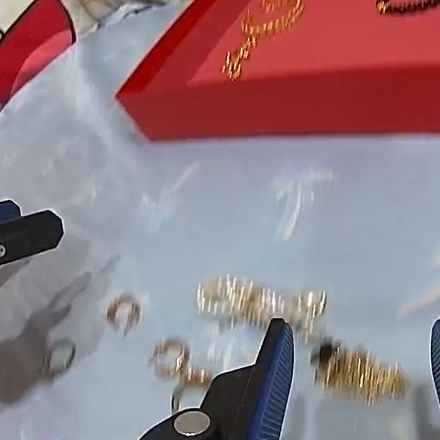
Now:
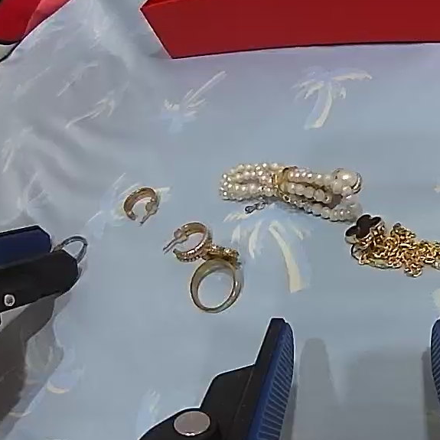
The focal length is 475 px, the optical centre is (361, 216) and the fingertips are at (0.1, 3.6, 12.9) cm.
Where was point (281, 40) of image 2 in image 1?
[254, 129]
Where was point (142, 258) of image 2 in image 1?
[126, 369]
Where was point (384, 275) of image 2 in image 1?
[346, 402]
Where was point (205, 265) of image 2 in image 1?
[184, 385]
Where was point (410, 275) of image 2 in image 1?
[368, 405]
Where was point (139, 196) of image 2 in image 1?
[121, 304]
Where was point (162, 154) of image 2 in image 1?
[141, 257]
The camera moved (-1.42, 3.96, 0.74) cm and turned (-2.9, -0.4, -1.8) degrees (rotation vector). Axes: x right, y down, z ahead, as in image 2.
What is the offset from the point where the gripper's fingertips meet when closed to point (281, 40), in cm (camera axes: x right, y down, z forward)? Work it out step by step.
In image 1: (254, 129)
Lens distortion: too large to triangulate
Depth by eye: about 27.9 cm
Right of the camera: about -5.0 cm
Down from the camera: about -10.9 cm
From the fingertips = (right, down, depth) - fingertips = (-5.0, -10.9, 27.9) - (0.1, 3.6, 12.9) = (-5.1, -14.5, 15.0) cm
Would closing now pinch that exact spot? no
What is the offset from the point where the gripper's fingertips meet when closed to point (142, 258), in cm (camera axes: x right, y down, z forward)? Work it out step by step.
In image 1: (126, 369)
Lens distortion: too large to triangulate
Depth by eye: about 18.7 cm
Right of the camera: about -9.3 cm
Down from the camera: about 1.8 cm
From the fingertips = (right, down, depth) - fingertips = (-9.3, 1.8, 18.7) - (0.1, 3.6, 12.9) = (-9.4, -1.8, 5.8) cm
Would closing now pinch that exact spot? no
